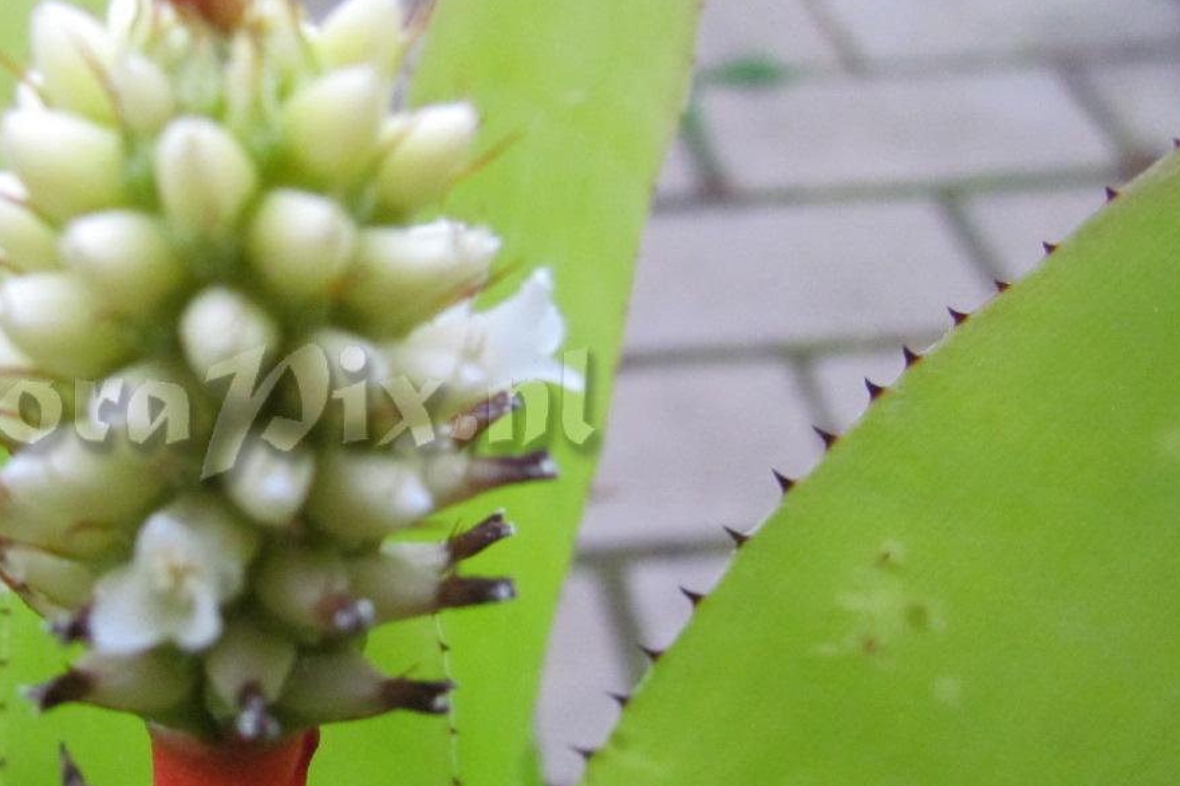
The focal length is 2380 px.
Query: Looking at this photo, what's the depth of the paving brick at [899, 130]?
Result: 1.233 m.
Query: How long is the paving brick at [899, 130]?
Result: 0.200 m.
